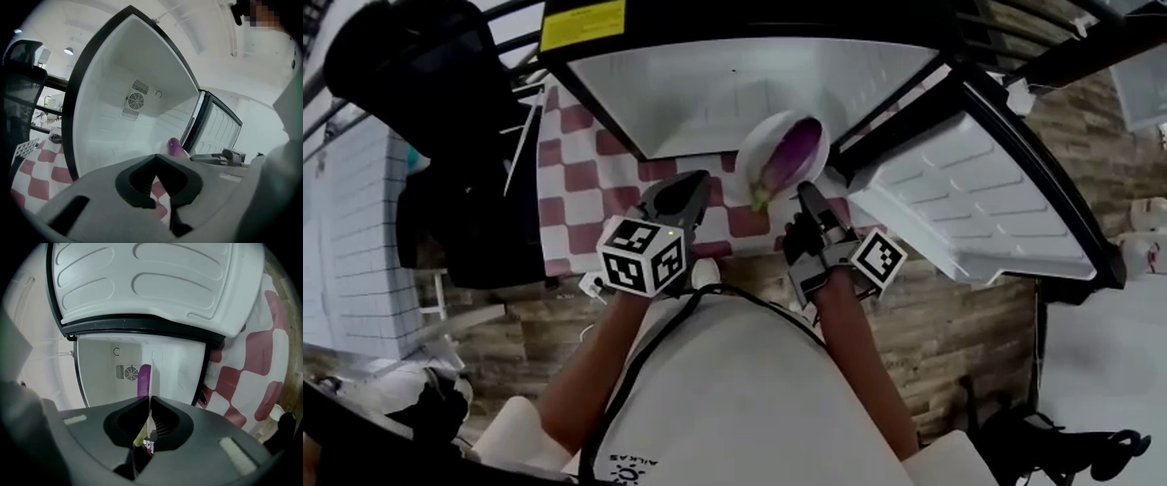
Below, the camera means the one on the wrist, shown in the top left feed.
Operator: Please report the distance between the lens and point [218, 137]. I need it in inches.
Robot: 13 inches.
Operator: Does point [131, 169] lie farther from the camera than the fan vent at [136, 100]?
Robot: Nope.
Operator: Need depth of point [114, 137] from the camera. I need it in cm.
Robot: 35 centimetres.
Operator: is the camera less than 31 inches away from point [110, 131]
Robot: Yep.
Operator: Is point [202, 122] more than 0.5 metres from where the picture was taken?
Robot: Nope.
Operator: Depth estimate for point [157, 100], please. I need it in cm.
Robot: 44 centimetres.
